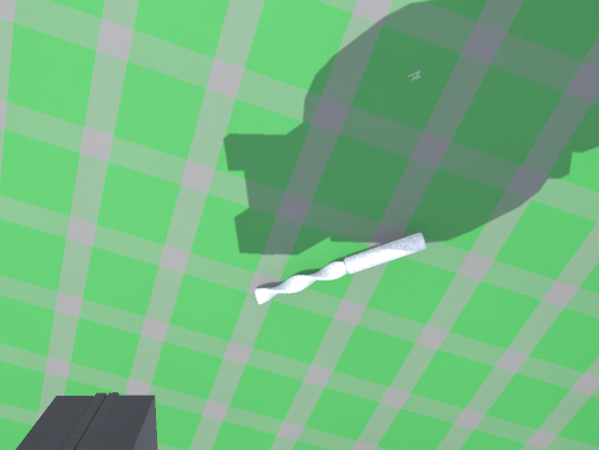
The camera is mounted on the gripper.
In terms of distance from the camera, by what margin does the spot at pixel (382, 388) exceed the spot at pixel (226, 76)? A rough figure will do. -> 5 cm
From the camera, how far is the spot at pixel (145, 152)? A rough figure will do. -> 16 cm
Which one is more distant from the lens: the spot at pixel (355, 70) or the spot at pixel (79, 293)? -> The spot at pixel (79, 293)
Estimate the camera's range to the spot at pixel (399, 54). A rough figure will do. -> 14 cm
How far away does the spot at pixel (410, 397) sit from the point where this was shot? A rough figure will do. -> 20 cm
